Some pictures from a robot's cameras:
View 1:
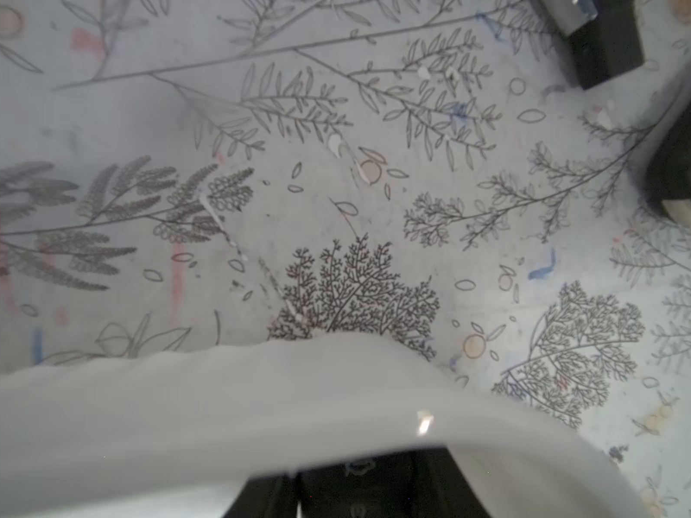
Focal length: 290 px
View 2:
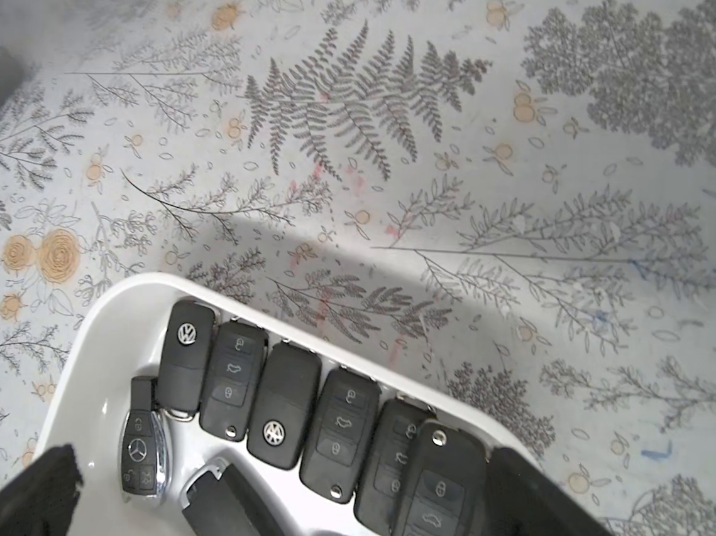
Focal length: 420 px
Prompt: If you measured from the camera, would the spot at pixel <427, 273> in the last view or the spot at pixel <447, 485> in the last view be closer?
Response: the spot at pixel <447, 485> in the last view

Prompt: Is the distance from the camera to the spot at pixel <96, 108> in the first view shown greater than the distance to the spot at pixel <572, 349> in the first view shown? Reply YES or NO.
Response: NO

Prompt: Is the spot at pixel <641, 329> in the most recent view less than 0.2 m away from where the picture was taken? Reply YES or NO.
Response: NO

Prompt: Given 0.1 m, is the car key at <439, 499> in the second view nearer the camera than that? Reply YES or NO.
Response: NO

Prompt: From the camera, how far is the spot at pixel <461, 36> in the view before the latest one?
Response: 0.099 m

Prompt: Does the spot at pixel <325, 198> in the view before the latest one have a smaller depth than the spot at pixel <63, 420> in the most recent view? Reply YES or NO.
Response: YES

